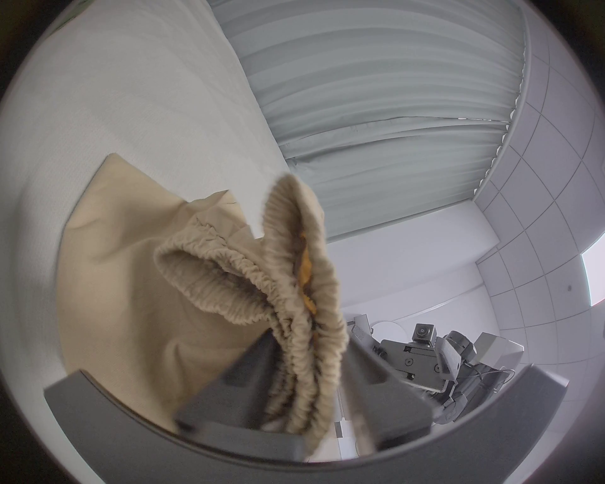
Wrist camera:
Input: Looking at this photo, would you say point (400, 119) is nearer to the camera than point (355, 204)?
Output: Yes.
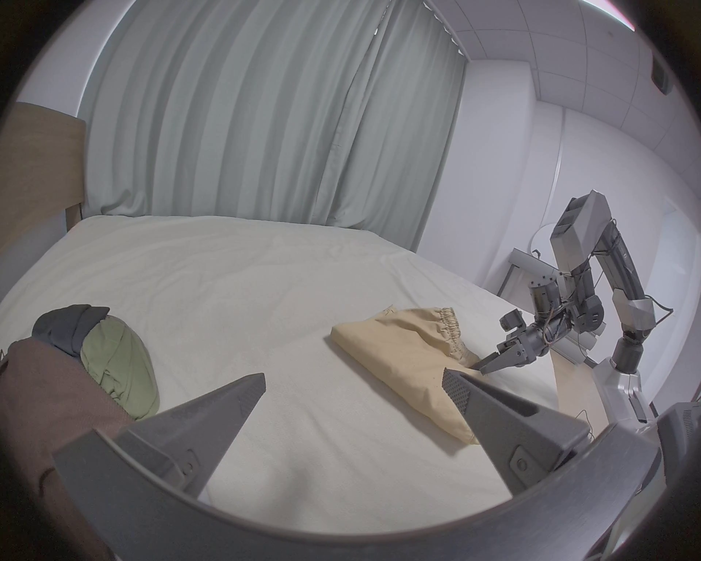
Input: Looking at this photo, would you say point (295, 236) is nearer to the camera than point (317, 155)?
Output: Yes.
